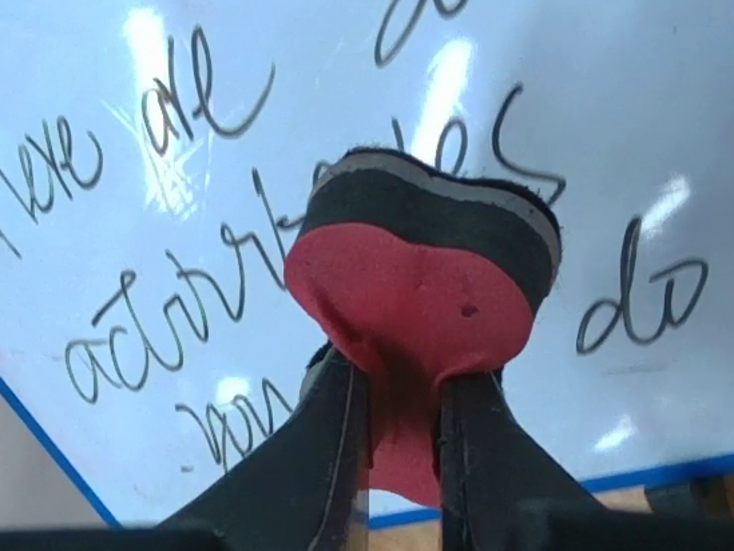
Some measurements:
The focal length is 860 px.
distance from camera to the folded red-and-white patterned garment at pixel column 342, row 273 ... Not in the image.
camera depth of the eraser at pixel column 421, row 293 ... 5 inches.
pixel column 365, row 100 distance from viewpoint ... 8 inches.
